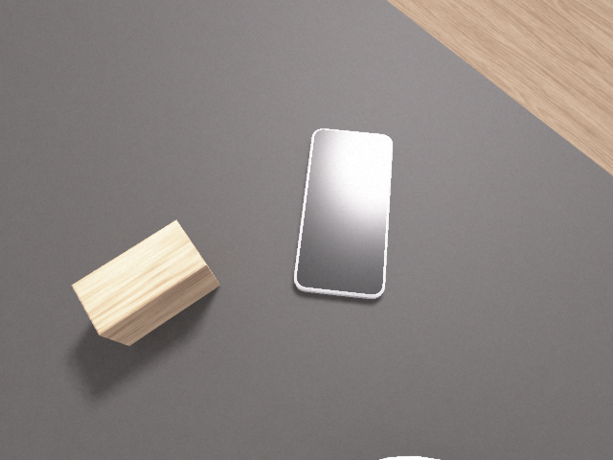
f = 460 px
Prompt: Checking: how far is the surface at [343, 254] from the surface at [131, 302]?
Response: about 6.2 inches

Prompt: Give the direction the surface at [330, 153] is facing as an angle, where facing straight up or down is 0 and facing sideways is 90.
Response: about 0°

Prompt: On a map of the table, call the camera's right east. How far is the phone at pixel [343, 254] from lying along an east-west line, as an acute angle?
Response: about 83°

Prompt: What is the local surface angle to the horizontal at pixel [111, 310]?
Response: about 0°

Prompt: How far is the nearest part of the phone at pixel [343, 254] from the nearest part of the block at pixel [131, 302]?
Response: about 2.3 inches

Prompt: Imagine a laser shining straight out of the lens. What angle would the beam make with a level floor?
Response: about 69°

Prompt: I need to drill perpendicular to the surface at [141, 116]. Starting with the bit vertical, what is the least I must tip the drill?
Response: about 0°

